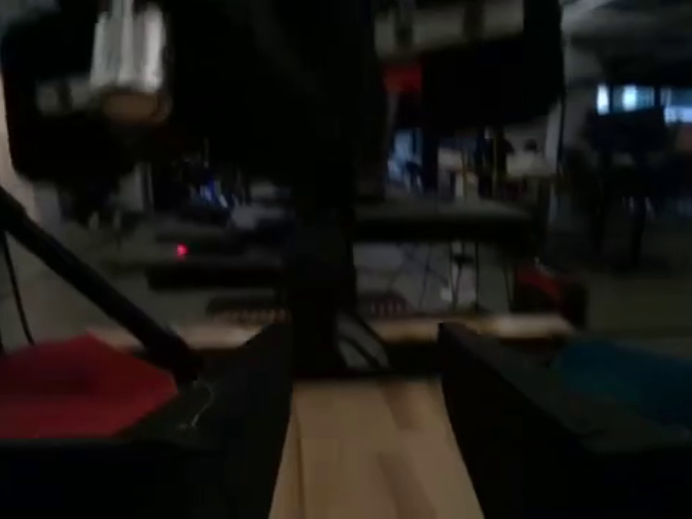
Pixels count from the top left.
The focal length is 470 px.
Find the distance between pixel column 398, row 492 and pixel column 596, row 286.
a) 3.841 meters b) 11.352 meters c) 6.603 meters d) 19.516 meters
a)
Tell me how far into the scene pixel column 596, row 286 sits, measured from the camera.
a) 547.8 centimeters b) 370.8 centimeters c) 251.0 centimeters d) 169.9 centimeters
b)
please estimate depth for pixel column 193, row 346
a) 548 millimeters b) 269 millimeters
a)
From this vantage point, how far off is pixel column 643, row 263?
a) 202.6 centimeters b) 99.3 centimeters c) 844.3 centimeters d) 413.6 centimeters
d)
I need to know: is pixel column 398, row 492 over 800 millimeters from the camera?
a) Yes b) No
b)
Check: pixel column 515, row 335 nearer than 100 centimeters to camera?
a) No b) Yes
b)
